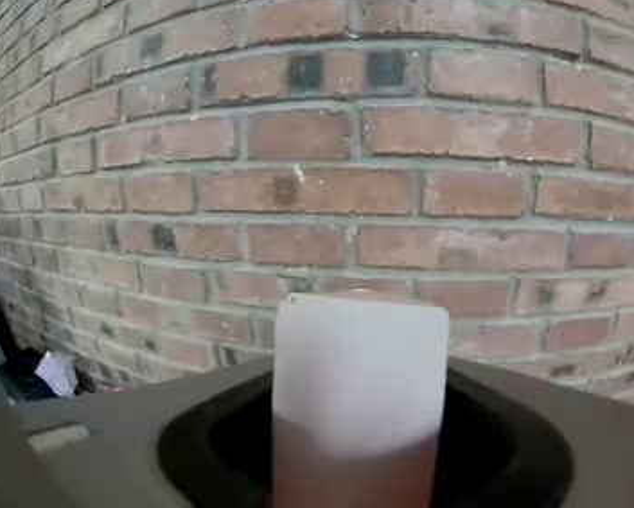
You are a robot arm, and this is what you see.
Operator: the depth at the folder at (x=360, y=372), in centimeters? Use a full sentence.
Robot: Along the camera's viewing axis, the folder at (x=360, y=372) is 6.2 cm out.
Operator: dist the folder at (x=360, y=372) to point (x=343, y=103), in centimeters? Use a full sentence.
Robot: The folder at (x=360, y=372) and point (x=343, y=103) sit about 24.5 cm from each other.
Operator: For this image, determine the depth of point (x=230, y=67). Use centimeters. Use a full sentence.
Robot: Point (x=230, y=67) lies at roughly 24.7 cm from the camera.
